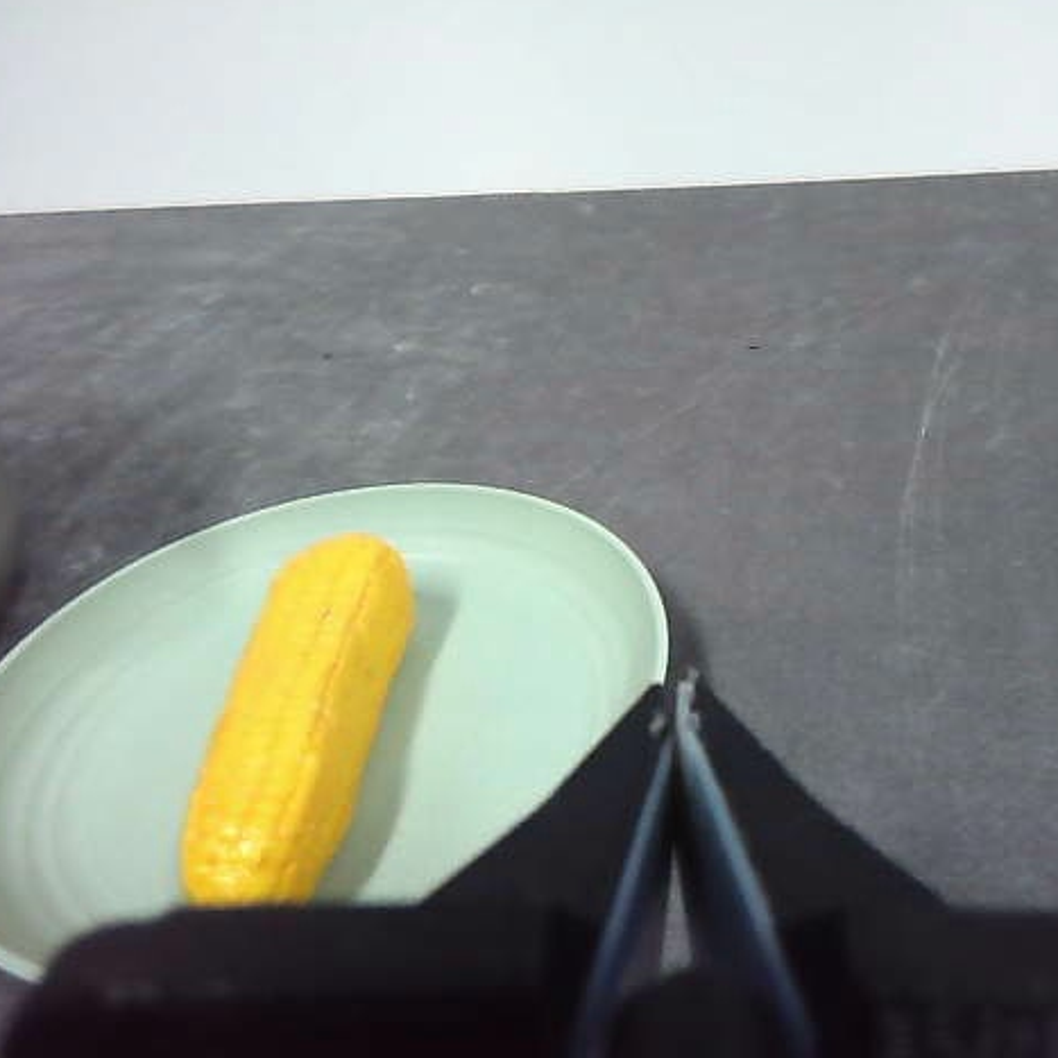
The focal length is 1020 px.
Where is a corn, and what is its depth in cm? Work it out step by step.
Position in the image: (275, 798)
Edge pixels: (227, 699), (369, 748)
Size in the image = √((369 - 227)² + (748 - 699)²) = 150 px
Actual size ≈ 3.8 cm
Depth = focal length · actual size / size in the image = 1020 · 3.8 / 150 = 25.8 cm
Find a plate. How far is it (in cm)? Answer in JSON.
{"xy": [73, 753], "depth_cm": 29.9}
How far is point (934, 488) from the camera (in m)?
0.392
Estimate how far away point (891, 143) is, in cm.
73.1
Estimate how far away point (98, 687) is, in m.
0.319
